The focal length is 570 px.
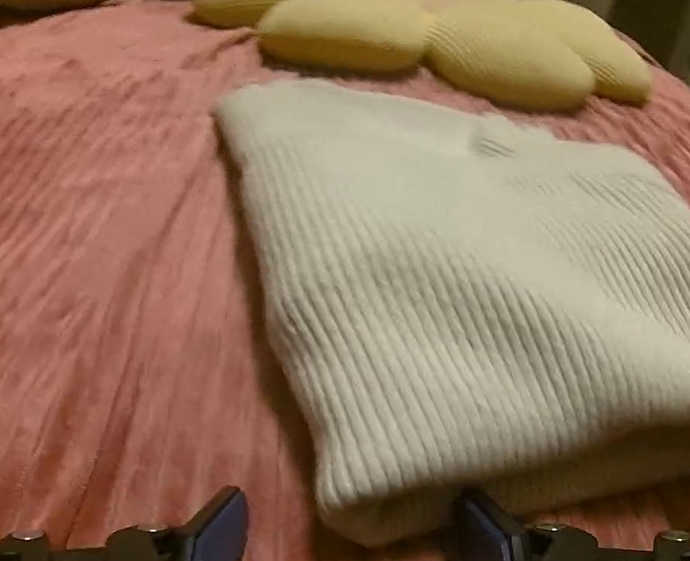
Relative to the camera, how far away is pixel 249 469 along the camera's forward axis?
6.30 inches

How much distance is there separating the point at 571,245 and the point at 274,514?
0.13m

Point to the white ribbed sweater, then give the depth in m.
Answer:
(469, 285), 0.166 m

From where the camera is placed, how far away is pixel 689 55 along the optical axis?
244.5 centimetres

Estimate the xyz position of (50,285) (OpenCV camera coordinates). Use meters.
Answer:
(-0.122, -0.001, 0.216)

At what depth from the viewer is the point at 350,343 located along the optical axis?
0.526 ft

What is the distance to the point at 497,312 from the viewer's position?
16.0cm

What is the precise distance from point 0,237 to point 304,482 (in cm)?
20.1

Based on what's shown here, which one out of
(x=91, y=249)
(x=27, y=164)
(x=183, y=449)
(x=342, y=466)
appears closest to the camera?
(x=342, y=466)

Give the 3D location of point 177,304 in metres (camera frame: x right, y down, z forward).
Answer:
(-0.064, 0.008, 0.213)

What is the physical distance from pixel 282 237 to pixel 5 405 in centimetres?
11.1

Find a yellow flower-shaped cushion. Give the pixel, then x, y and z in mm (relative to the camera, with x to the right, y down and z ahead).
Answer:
[393,3], at (44, -264, 494)

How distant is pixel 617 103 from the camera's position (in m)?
0.53

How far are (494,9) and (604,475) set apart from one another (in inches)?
19.68

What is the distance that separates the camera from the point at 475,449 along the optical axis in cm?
13.7

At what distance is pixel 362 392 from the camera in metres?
0.15

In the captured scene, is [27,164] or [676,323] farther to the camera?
[27,164]

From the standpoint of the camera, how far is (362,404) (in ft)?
0.48

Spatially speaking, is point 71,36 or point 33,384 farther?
point 71,36
